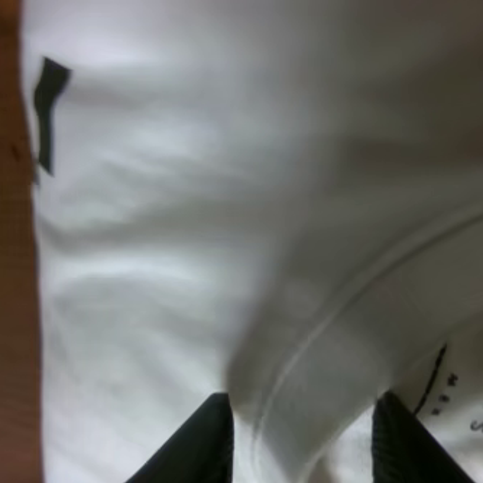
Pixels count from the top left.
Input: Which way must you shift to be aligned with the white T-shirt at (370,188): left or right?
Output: Right, no doubt.
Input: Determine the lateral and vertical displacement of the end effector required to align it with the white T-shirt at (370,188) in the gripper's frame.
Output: The gripper should go 0.5 inches to the right and 1.7 inches up.
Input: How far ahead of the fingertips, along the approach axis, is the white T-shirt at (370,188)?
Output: I'd say 0.9 inches.
